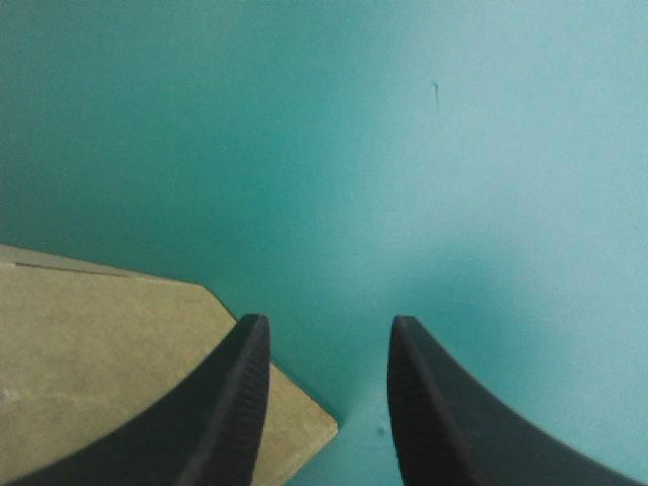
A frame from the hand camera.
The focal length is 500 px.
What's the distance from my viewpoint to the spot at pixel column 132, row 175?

The spot at pixel column 132, row 175 sits about 284 mm away.

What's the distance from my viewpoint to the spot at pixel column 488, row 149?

The spot at pixel column 488, row 149 sits about 235 mm away.

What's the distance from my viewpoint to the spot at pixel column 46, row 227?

The spot at pixel column 46, row 227 sits about 296 mm away.

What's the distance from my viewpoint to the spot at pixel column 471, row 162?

The spot at pixel column 471, row 162 sits about 236 mm away.

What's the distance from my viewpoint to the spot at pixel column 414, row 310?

The spot at pixel column 414, row 310 sits about 239 mm away.

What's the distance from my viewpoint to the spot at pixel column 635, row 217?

The spot at pixel column 635, row 217 sits about 217 mm away.

